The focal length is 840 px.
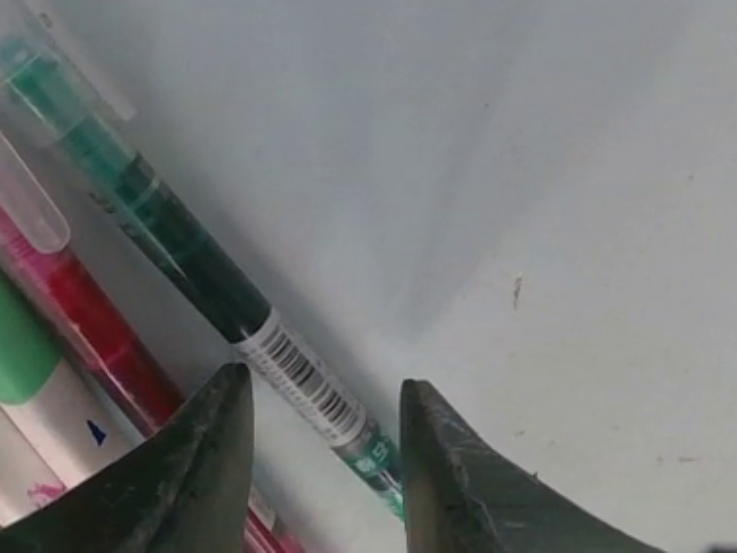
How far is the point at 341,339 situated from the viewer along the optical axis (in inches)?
5.98

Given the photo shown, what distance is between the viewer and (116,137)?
0.407ft

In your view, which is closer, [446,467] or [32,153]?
[446,467]

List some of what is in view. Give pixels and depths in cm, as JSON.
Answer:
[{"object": "green pen", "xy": [173, 233], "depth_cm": 12.9}]

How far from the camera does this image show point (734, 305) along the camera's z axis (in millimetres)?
180

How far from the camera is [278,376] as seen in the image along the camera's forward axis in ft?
0.488

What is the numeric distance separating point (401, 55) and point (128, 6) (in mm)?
43

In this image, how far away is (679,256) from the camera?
0.170 m

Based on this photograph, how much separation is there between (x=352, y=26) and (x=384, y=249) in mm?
38

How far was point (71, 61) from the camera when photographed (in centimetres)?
11.9

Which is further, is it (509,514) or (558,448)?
(558,448)

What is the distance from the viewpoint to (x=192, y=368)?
5.67 inches

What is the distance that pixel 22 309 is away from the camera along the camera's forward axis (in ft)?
0.408

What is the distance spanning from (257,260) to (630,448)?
0.324ft

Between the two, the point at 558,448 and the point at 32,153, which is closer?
the point at 32,153

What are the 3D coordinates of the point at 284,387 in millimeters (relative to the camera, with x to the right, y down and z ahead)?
(-15, 20, 151)

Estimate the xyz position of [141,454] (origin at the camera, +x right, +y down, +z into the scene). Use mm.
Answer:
(-29, 22, 104)

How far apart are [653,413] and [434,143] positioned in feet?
0.278
